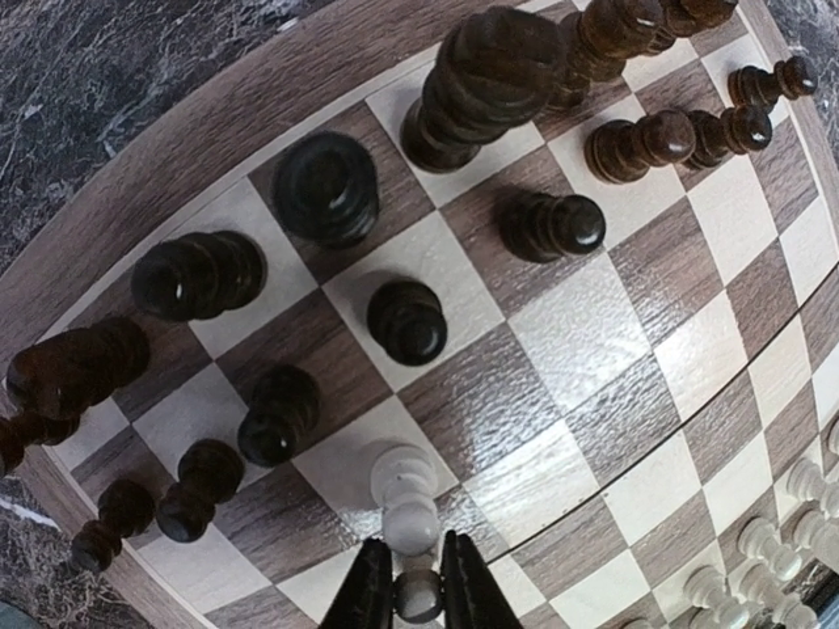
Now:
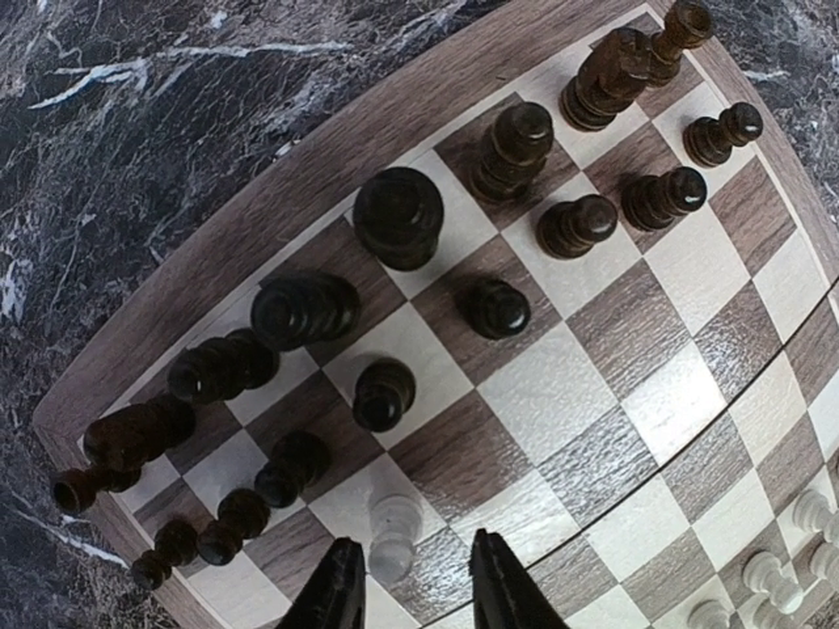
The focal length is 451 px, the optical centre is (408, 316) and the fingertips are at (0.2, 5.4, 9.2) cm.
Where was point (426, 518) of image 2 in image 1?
[438, 473]
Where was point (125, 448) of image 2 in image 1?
[62, 388]
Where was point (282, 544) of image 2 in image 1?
[257, 508]
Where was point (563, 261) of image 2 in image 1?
[609, 185]
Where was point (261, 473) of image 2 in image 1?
[247, 421]
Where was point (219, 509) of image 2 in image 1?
[180, 466]
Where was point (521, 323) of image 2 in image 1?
[594, 239]
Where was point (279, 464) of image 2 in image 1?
[271, 409]
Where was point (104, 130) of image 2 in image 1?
[63, 9]
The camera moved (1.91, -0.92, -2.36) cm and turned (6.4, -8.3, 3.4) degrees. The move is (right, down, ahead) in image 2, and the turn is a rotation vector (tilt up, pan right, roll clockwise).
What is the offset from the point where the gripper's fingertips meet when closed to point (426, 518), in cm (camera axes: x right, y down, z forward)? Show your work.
In image 1: (438, 473)
Lens distortion: small
Corrected for the turn = (438, 473) rotated by (-6.4, 8.3, -3.4) degrees = (519, 532)
Shift in x = 519 - 426 = 93 px
Pixels from centre = 519 - 408 = 111 px
Depth = (focal length * move right - pixels from centre * move ahead) / shift = (451 * 1.91 - 111 * (-2.36)) / 93 = (861.41 - (-261.96)) / 93 = 1123.37 / 93 = 12.1 cm
Right of the camera: about 0.5 cm
Down from the camera: about 5.8 cm
Offset = (right, down, depth) - fingertips = (0.5, 5.8, 12.1) - (0.2, 5.4, 9.2) = (0.3, 0.4, 2.9) cm
Between the fingers? no
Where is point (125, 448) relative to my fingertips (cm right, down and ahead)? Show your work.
In image 1: (62, 388)
Lens distortion: noticeable, but triangulation still works here
Corrected for the turn = (62, 388) rotated by (-6.4, 8.3, -3.4) degrees = (155, 449)
Shift in x = 155 - 125 = 30 px
Pixels from centre = 155 - 408 = -253 px
Depth = (focal length * move right - pixels from centre * move ahead) / shift = (451 * 1.91 - (-253) * (-2.36)) / 30 = (861.41 - 597.08) / 30 = 264.33 / 30 = 8.8 cm
Right of the camera: about -6.6 cm
Down from the camera: about 3.1 cm
Offset = (right, down, depth) - fingertips = (-6.6, 3.1, 8.8) - (0.2, 5.4, 9.2) = (-6.8, -2.3, -0.4) cm
Between the fingers? no
